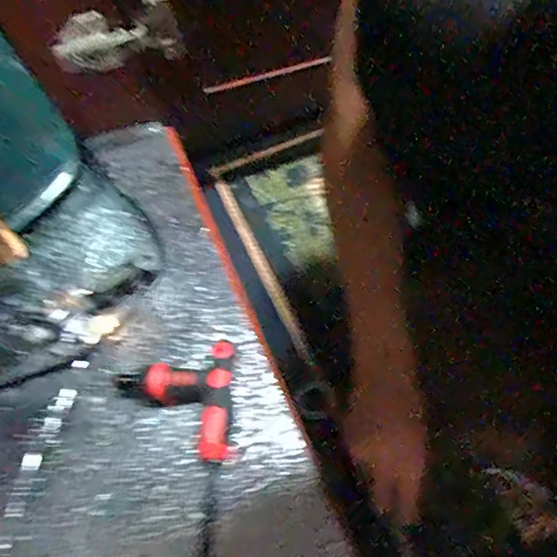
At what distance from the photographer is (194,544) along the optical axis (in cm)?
38.5

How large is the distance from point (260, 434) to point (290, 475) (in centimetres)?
4.3

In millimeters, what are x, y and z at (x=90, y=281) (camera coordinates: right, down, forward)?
(-185, 4, 518)

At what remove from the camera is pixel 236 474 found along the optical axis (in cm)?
40.5

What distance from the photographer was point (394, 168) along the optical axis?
14.97 inches

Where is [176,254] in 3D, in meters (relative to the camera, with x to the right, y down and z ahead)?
(-0.103, -0.025, 0.523)

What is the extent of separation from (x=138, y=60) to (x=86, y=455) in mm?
396

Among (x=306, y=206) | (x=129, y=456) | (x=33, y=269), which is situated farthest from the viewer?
(x=306, y=206)

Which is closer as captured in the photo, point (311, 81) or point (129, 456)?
point (129, 456)

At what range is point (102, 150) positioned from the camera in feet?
1.957

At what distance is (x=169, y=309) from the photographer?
0.491 m

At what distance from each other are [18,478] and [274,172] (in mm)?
484

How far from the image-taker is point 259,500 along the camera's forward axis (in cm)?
39.4

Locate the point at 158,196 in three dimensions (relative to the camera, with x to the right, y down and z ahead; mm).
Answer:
(-130, -91, 569)

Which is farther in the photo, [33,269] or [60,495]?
[33,269]

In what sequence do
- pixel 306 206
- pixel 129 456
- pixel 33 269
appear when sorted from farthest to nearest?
1. pixel 306 206
2. pixel 33 269
3. pixel 129 456

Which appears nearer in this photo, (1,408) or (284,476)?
(284,476)

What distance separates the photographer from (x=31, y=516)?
411 millimetres

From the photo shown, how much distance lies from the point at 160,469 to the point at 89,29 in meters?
0.418

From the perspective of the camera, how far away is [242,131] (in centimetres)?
72.2

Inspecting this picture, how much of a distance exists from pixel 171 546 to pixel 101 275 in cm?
26.6

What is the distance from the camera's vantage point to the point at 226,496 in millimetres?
398

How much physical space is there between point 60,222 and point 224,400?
11.15 inches
